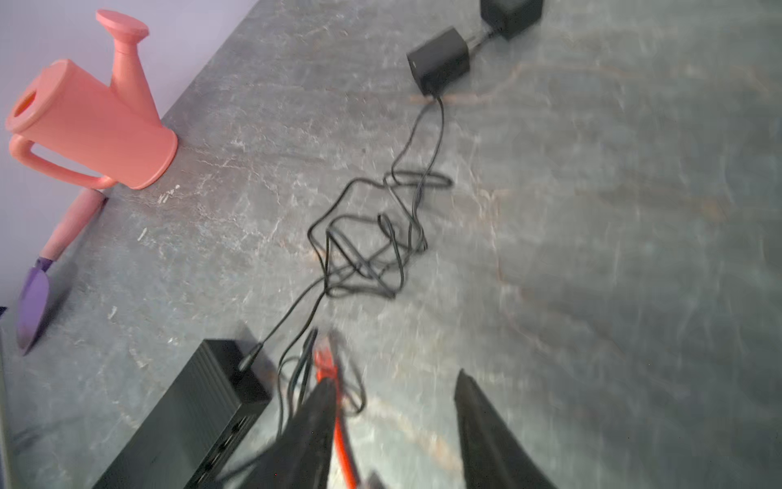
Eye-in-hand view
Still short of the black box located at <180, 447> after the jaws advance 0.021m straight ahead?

Yep.

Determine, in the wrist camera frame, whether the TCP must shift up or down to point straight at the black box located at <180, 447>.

Direction: down.

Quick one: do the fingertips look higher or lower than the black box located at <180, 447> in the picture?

In the picture, the fingertips appear higher than the black box located at <180, 447>.

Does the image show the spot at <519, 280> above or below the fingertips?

The spot at <519, 280> appears above the fingertips in the image.

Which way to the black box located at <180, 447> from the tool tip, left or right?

That's left.

